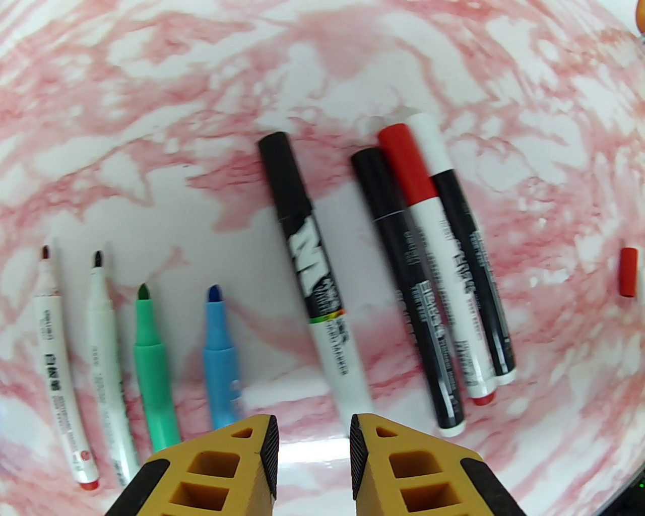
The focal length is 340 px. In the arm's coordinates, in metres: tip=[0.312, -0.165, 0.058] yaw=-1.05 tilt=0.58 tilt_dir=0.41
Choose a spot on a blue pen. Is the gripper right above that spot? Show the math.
Blue pen: at (220, 355)
Where the gripper would land: (285, 374)
Gap right in the picture ≈ -0.027 m
Gap up in the picture ≈ 0.011 m
Picture right, in the arm's axes = (cos(yaw), sin(yaw)) = (cos(-1.05), sin(-1.05)) = (0.498, -0.867)
Picture up, in the arm's axes = (-sin(yaw), cos(yaw)) = (0.867, 0.498)
Move = gap right × picture right + gap up × picture up = -0.027 × (0.498, -0.867) + 0.011 × (0.867, 0.498) = (-0.004, 0.029) m
New position = tip + move = (0.312, -0.165) + (-0.004, 0.029) = (0.308, -0.136) m
Distance to move = √((-0.004)² + 0.029²) = 0.029 m
Lined up (within 0.02 m)? 0.029 ≥ 0.02, so no
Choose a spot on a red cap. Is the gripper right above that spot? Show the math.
Red cap: at (397, 142)
Where the gripper would land: (285, 374)
Gap right in the picture ≈ 0.048 m
Gap up in the picture ≈ 0.104 m
Picture right, in the arm's axes = (cos(yaw), sin(yaw)) = (cos(-1.05), sin(-1.05)) = (0.498, -0.867)
Picture up, in the arm's axes = (-sin(yaw), cos(yaw)) = (0.867, 0.498)
Move = gap right × picture right + gap up × picture up = 0.048 × (0.498, -0.867) + 0.104 × (0.867, 0.498) = (0.114, 0.010) m
New position = tip + move = (0.312, -0.165) + (0.114, 0.010) = (0.426, -0.155) m
Distance to move = √(0.114² + 0.010²) = 0.114 m
Lined up (within 0.02 m)? 0.114 ≥ 0.02, so no
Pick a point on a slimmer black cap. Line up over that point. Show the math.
Slimmer black cap: at (289, 197)
Where the gripper would land: (285, 374)
Gap right in the picture ≈ 0.000 m
Gap up in the picture ≈ 0.075 m
Picture right, in the arm's axes = (cos(yaw), sin(yaw)) = (cos(-1.05), sin(-1.05)) = (0.498, -0.867)
Picture up, in the arm's axes = (-sin(yaw), cos(yaw)) = (0.867, 0.498)
Move = gap right × picture right + gap up × picture up = 0.000 × (0.498, -0.867) + 0.075 × (0.867, 0.498) = (0.065, 0.037) m
New position = tip + move = (0.312, -0.165) + (0.065, 0.037) = (0.377, -0.128) m
Distance to move = √(0.065² + 0.037²) = 0.075 m
Lined up before moving (within 0.02 m)? 0.075 ≥ 0.02, so no
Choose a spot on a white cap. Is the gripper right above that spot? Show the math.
White cap: at (422, 124)
Where the gripper would land: (285, 374)
Gap right in the picture ≈ 0.063 m
Gap up in the picture ≈ 0.116 m
Picture right, in the arm's axes = (cos(yaw), sin(yaw)) = (cos(-1.05), sin(-1.05)) = (0.498, -0.867)
Picture up, in the arm's axes = (-sin(yaw), cos(yaw)) = (0.867, 0.498)
Move = gap right × picture right + gap up × picture up = 0.063 × (0.498, -0.867) + 0.116 × (0.867, 0.498) = (0.132, 0.003) m
New position = tip + move = (0.312, -0.165) + (0.132, 0.003) = (0.444, -0.162) m
Distance to move = √(0.132² + 0.003²) = 0.132 m
Lined up (within 0.02 m)? 0.132 ≥ 0.02, so no
